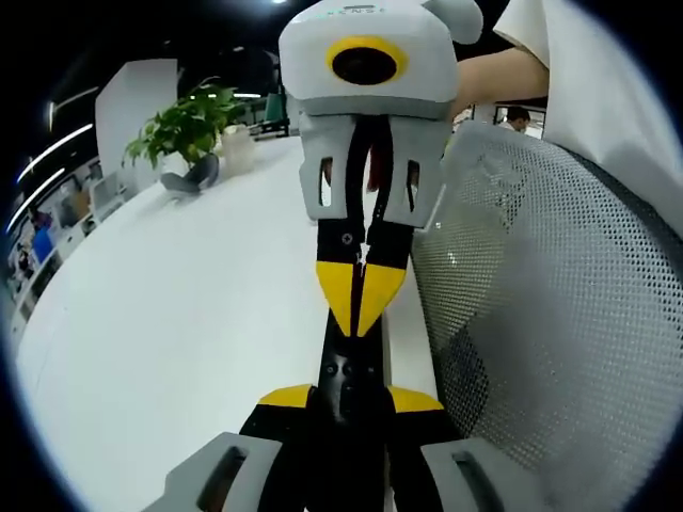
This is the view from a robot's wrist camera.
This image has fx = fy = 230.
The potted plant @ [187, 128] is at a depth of 36.6 centimeters.
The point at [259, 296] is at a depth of 19.0 centimeters.
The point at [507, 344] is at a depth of 13.5 centimeters.
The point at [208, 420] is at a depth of 10.1 centimeters.
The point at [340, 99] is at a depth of 8.6 centimeters.
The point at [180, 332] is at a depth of 15.3 centimeters.
